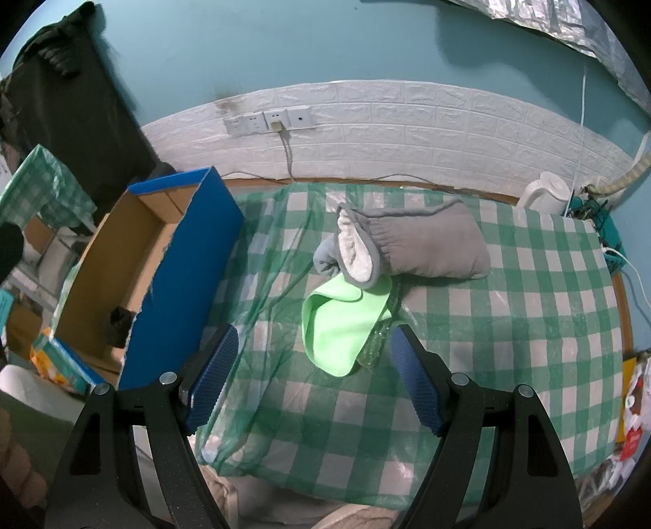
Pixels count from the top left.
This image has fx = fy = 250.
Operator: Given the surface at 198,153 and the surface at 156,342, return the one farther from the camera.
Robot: the surface at 198,153
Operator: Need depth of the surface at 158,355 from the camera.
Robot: around 0.216 metres
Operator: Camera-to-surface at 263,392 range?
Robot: around 0.240 metres
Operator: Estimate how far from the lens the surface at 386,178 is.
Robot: around 0.850 metres
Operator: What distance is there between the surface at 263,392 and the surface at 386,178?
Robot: around 0.819 metres
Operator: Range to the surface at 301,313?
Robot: around 0.289 metres
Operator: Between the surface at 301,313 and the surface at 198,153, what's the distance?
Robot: around 0.994 metres
